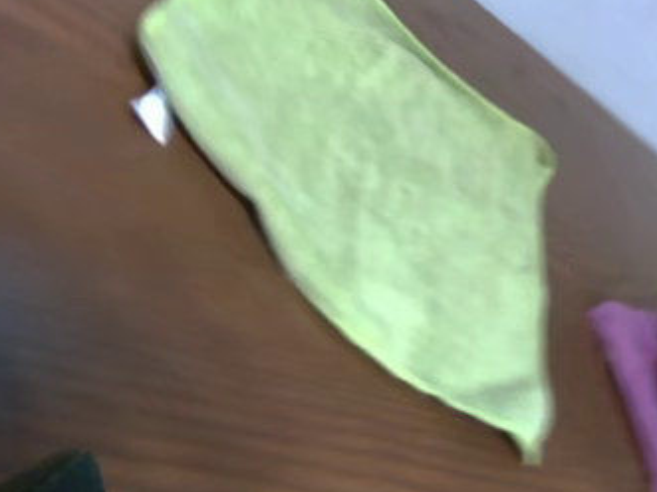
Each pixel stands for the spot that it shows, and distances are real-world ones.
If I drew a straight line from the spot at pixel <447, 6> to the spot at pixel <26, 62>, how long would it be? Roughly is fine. 18 inches
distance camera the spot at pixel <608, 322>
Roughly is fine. 19 inches
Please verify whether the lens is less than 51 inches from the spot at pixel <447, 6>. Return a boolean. true
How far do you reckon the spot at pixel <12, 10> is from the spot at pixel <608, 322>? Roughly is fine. 17 inches
